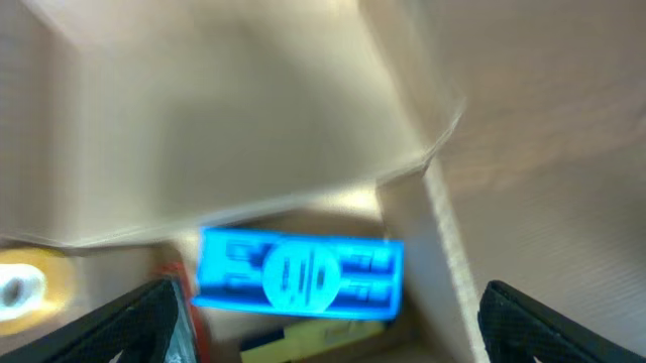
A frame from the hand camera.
Please report the left/right offset of the blue rectangle seen at x=297, y=274 from the gripper. (Unit: mm) Answer in JSON. Use signs: + is right. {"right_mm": -19}
Along the direction of approach, how far does the blue rectangle seen at x=297, y=274 lie ahead of the tips (mm)? Answer in JSON. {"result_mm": 106}
